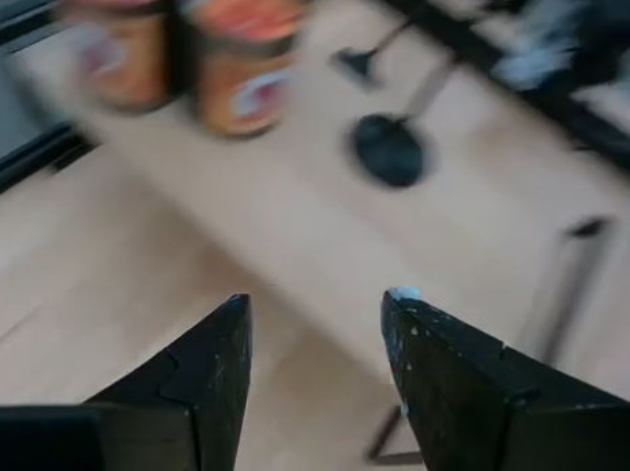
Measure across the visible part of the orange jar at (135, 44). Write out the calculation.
Real span ≈ 6.1 cm
Edges: (73, 46), (174, 44)
Apparent span = √((174 − 73)² + (46 − 44)²) = 101 px
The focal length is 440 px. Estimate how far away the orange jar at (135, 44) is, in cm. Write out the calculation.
Depth = focal length × real span / apparent span = 440 × 6.1 / 101 = 26.6 cm
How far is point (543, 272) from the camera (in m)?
0.323
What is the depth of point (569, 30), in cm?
62.6
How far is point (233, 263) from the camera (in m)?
0.435
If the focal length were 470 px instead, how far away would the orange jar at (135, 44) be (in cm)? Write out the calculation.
Depth = focal length × real span / apparent span = 470 × 6.1 / 101 = 28.4 cm
